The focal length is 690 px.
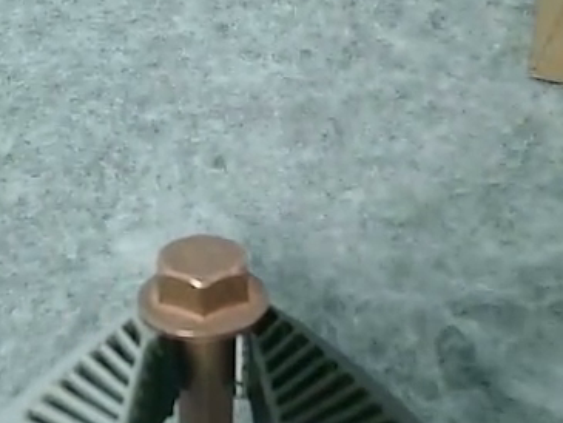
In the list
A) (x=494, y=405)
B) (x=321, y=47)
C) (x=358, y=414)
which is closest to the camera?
(x=358, y=414)

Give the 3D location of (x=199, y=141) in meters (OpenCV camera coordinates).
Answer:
(-0.024, -0.021, 0.204)

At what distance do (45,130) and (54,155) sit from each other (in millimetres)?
10

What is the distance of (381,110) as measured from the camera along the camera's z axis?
20.4 centimetres

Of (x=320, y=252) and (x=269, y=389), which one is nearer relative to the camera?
(x=269, y=389)

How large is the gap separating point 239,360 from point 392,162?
0.093 m

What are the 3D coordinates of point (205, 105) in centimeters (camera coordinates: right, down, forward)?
(-2.3, -3.2, 21.0)

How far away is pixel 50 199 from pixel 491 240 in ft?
0.398

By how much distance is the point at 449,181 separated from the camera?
0.619ft

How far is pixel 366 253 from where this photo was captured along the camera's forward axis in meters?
0.181

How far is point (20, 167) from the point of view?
0.667 feet

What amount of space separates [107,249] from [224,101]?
58 millimetres

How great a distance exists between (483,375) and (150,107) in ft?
0.399

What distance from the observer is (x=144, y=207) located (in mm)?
193

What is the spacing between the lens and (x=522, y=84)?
0.200m

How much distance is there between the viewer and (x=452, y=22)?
0.217 metres

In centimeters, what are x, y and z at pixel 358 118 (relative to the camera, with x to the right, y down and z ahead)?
(2.2, -2.7, 20.3)

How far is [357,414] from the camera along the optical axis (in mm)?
95

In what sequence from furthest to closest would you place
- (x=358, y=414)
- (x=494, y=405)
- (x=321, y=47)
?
(x=321, y=47) > (x=494, y=405) > (x=358, y=414)

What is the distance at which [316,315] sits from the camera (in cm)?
17.3

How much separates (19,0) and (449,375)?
0.181 metres

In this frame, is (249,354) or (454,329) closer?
(249,354)

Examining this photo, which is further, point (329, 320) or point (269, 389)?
point (329, 320)
